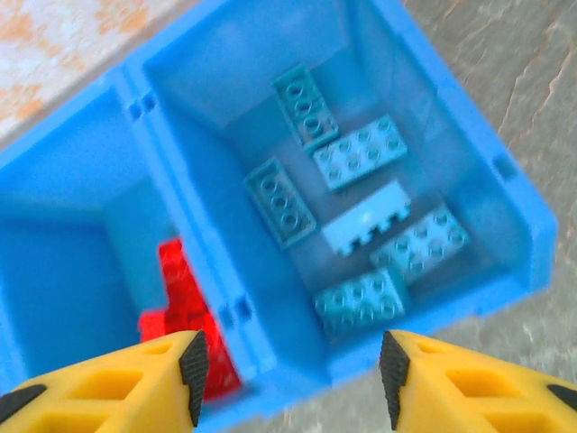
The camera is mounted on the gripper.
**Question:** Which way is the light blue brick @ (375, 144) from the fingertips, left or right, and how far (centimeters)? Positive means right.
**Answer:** 6.1

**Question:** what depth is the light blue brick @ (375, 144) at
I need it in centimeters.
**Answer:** 26.2

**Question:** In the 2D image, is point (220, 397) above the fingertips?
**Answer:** no

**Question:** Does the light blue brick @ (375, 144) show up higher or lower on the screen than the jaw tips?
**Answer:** higher

